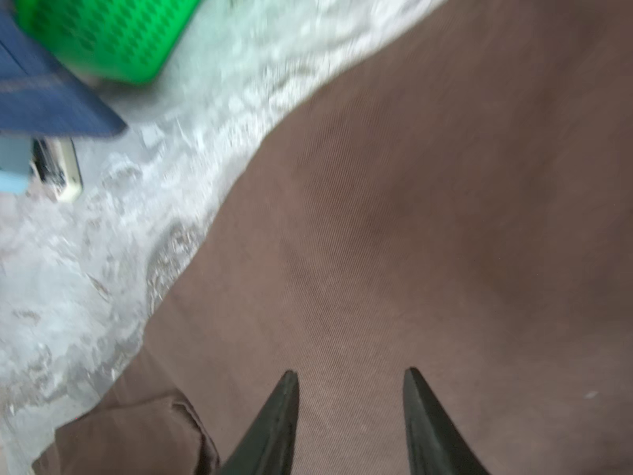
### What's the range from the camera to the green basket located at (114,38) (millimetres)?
188

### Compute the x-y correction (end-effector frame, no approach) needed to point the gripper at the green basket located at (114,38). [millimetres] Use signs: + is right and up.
[-162, 118]

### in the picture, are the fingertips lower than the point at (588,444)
no

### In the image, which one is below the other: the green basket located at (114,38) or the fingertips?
the fingertips

